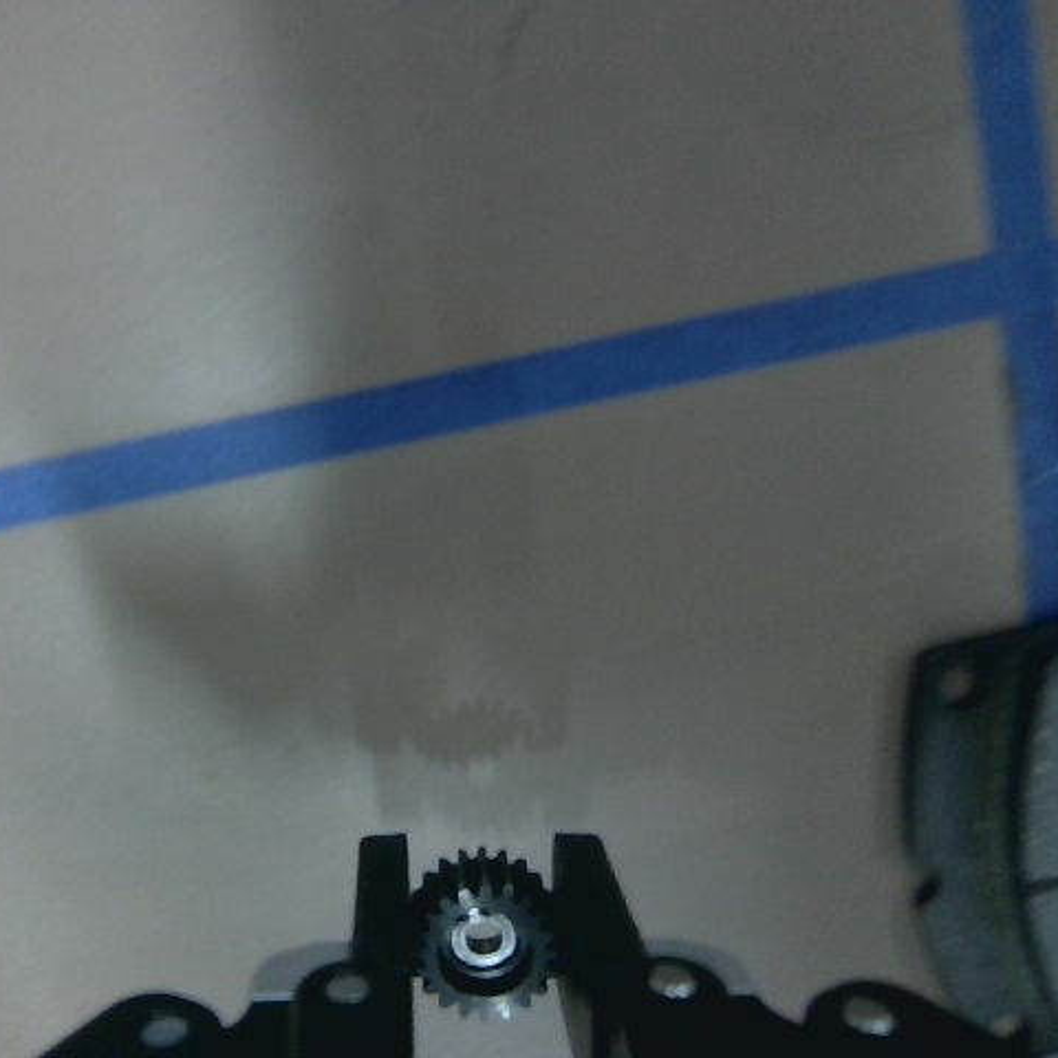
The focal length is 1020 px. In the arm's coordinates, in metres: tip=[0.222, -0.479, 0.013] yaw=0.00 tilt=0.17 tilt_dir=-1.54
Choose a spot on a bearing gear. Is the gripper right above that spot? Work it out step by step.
Bearing gear: pixel (483, 942)
Going straight down, the gripper lands at: (479, 898)
Gap right in the image: about 0.000 m
Gap up in the image: about 0.000 m
Image right, in the arm's axes = (cos(yaw), sin(yaw)) = (cos(0.00), sin(0.00)) = (1.000, 0.000)
Image up, in the arm's axes = (-sin(yaw), cos(yaw)) = (0.000, 1.000)
Move = gap right * image right + gap up * image up = 0.000 * (1.000, 0.000) + 0.000 * (0.000, 1.000) = (0.000, 0.000) m
Goal = tip + move = (0.222, -0.479) + (0.000, 0.000) = (0.222, -0.479) m
Distance to move = sqrt(0.000^2 + 0.000^2) = 0.000 m
Lined up (within 0.02 m)? 0.000 < 0.02, so yes
